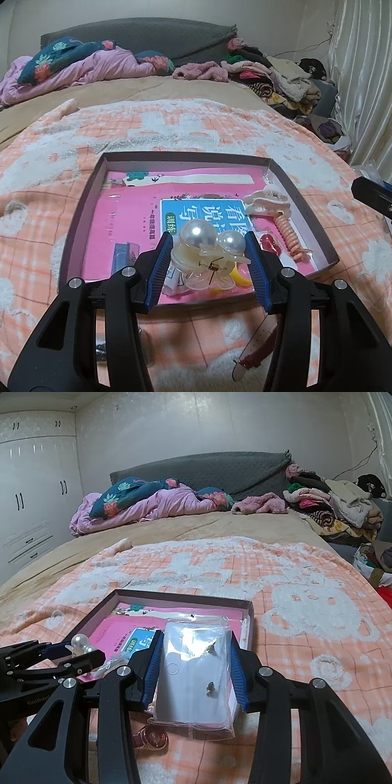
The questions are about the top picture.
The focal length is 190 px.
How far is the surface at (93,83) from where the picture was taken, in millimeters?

926 millimeters

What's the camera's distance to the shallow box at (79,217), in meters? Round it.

0.19 meters

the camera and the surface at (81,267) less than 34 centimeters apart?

yes

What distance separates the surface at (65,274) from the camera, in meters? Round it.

0.13 meters

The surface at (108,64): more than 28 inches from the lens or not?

yes

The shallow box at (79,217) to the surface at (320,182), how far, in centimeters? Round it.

46 centimeters

